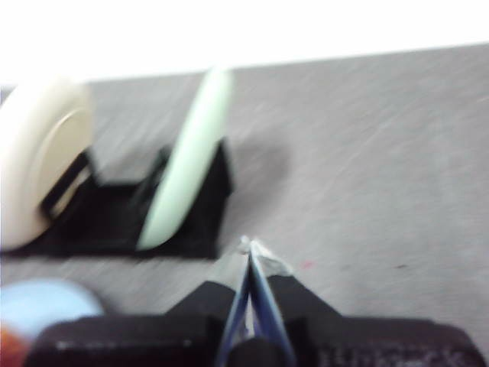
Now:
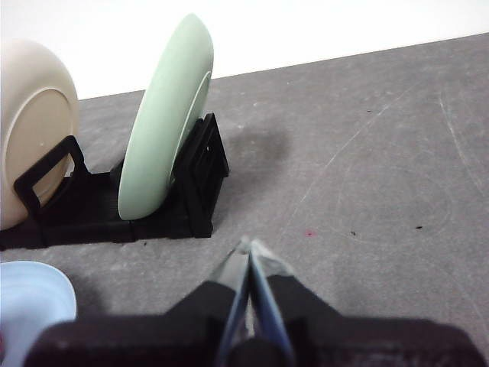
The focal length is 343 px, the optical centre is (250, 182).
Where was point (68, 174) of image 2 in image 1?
[82, 182]
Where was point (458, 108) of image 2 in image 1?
[453, 134]
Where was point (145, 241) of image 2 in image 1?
[159, 261]
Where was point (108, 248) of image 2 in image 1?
[124, 265]
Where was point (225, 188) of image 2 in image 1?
[231, 206]
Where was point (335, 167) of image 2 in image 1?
[335, 192]
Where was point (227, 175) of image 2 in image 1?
[232, 193]
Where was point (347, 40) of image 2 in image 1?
[352, 39]
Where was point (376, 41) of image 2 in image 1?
[381, 42]
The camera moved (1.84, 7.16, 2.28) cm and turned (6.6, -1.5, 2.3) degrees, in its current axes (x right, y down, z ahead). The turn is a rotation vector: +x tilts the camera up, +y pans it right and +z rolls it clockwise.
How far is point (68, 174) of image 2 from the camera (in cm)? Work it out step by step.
Match in image 1: (82, 182)
Lens distortion: small
With the camera's turn undone = (82, 182) rotated by (-6.6, 1.5, -2.3) degrees = (93, 228)
Parallax in y = 228 - 174 = 54 px
Pixels from centre = 228 - 182 = 46 px
Depth = (focal length × move down - pixels from centre × move ahead) / parallax = (343 × 7.16 - 46 × 2.28) / 54 = (2455.88 - 104.88) / 54 = 2351 / 54 = 43.5 cm
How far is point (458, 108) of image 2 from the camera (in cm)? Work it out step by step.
Match in image 1: (453, 134)
Lens distortion: small
With the camera's turn undone = (453, 134) rotated by (-6.6, 1.5, -2.3) degrees = (462, 165)
Parallax in y = 165 - 108 = 57 px
Pixels from centre = 165 - 182 = -17 px
Depth = (focal length × move down - pixels from centre × move ahead) / parallax = (343 × 7.16 - (-17) × 2.28) / 57 = (2455.88 - (-38.76)) / 57 = 2494.64 / 57 = 43.8 cm
